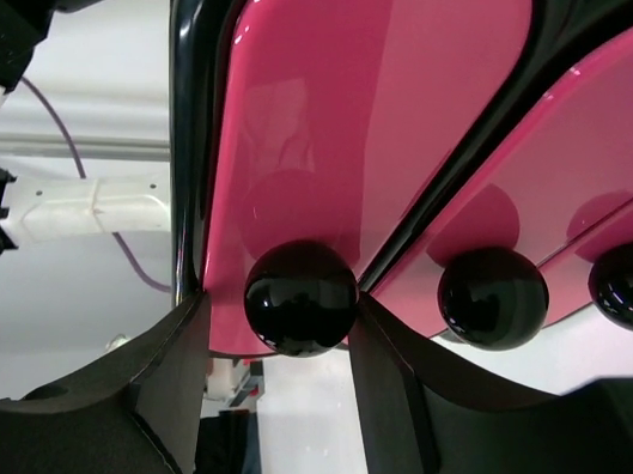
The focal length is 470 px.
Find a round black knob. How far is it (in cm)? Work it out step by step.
Location: (300, 296)
Edges: (301, 242), (301, 356)
Size in the image = 356 - 242 = 114 px
Physical size ≈ 3.2 cm
Depth = focal length * physical size / size in the image = 470 * 3.2 / 114 = 13.2 cm
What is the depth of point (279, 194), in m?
0.119
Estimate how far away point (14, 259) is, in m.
1.449
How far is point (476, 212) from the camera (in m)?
0.133
